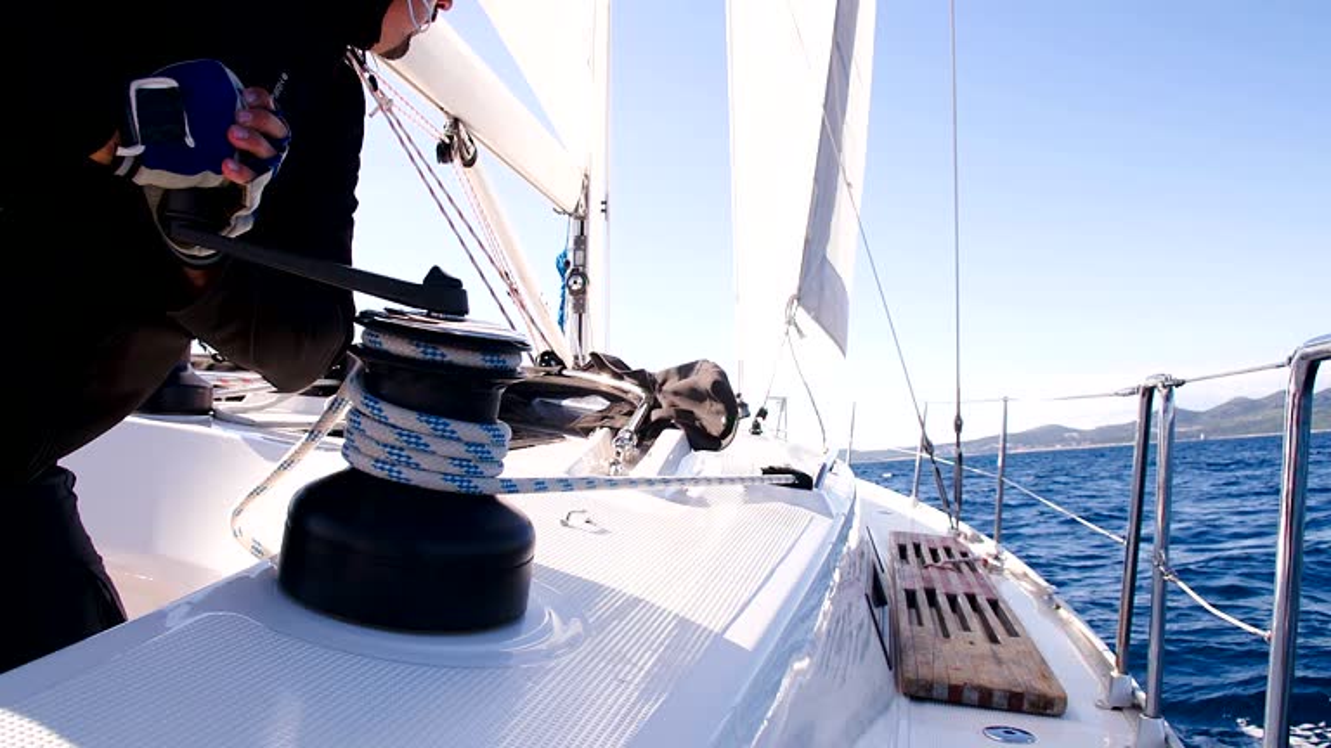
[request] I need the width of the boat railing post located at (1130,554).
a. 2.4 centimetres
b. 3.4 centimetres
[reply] a
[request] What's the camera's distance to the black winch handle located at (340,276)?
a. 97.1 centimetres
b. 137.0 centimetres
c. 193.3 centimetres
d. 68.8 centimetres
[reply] a
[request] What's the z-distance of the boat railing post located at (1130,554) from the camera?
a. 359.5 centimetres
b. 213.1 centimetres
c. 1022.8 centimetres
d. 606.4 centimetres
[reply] b
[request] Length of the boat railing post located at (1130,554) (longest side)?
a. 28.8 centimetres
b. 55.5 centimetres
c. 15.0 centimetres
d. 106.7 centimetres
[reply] b
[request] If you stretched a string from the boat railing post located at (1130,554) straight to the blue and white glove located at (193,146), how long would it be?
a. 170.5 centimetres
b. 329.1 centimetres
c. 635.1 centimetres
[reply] a
